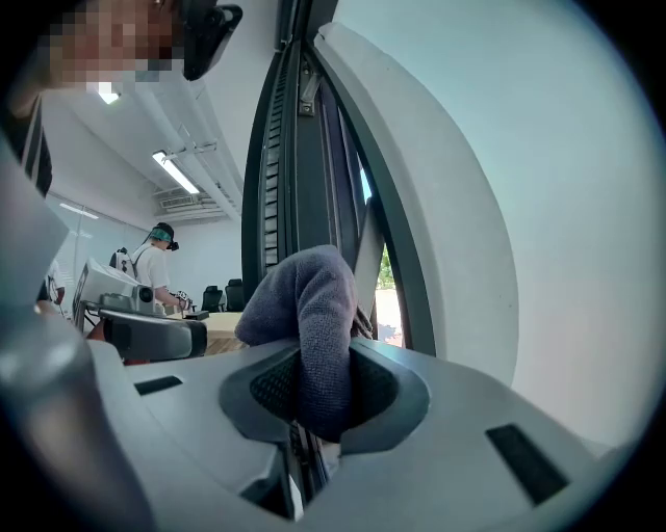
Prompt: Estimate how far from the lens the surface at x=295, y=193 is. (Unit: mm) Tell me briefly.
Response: Relative to the camera, the surface at x=295, y=193 sits at a depth of 142 mm.

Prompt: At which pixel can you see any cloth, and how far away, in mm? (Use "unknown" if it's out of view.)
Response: x=312, y=311, 92 mm

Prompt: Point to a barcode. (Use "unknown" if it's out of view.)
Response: unknown

